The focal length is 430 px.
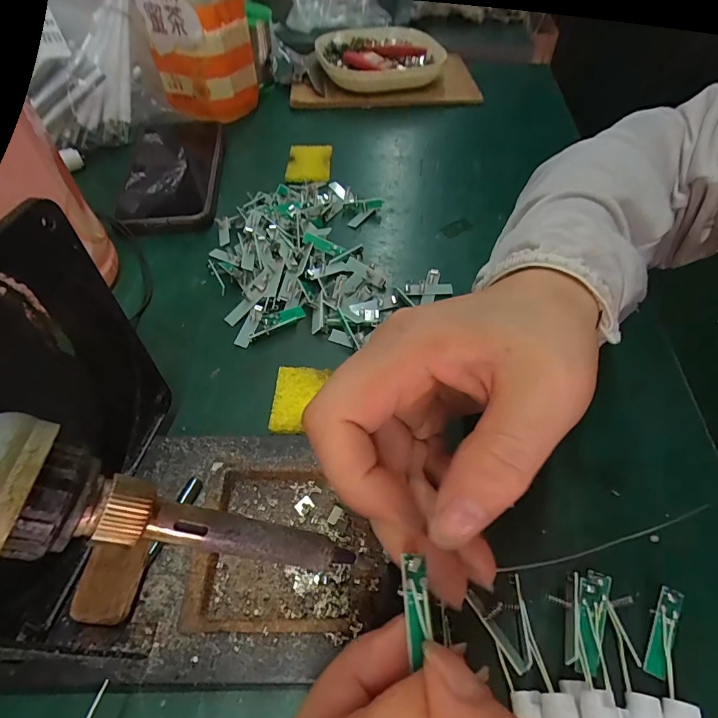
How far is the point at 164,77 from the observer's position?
1.398 feet

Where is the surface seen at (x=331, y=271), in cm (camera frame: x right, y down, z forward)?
(-1.9, -6.1, 29.8)

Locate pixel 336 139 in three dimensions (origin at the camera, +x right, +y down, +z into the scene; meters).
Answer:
(-0.022, -0.220, 0.429)

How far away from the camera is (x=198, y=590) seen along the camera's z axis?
172mm

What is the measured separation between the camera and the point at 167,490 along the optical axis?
7.84 inches

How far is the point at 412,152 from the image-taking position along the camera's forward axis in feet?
1.35

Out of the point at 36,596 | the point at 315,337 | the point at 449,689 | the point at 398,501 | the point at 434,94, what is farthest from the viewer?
the point at 434,94

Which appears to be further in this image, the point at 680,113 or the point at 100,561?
the point at 680,113

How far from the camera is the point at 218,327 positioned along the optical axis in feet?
0.90

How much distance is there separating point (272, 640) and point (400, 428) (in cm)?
9.7

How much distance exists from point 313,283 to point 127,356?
133mm

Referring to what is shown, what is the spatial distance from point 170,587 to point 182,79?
1.473ft

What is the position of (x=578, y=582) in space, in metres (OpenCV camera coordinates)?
(0.087, 0.089, 0.170)

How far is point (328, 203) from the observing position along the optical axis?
1.145ft

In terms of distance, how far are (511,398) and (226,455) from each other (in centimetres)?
14.2

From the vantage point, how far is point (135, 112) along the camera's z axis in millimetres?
409

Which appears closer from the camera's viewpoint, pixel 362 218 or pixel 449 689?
pixel 449 689

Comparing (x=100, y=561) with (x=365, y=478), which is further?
(x=100, y=561)

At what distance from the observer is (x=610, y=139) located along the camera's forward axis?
25.8cm

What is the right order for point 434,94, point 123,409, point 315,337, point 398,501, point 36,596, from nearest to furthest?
point 398,501
point 36,596
point 123,409
point 315,337
point 434,94

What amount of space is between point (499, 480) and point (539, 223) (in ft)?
0.46

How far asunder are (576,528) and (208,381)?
0.678 ft

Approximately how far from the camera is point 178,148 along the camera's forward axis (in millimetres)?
501
